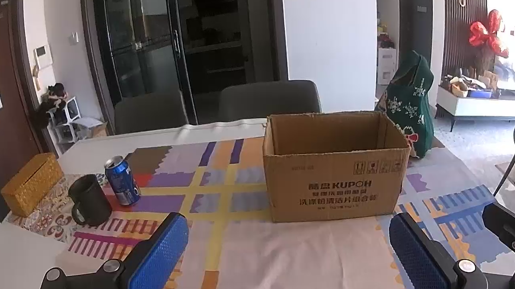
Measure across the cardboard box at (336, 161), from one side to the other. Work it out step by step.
True span ~ 20.3 cm
Opposite edges: (334, 113), (339, 218)
Span in the image = sqrt((339 - 334)**2 + (218 - 113)**2) = 105 px
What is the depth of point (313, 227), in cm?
42.0
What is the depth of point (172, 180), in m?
0.571
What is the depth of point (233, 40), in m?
3.216
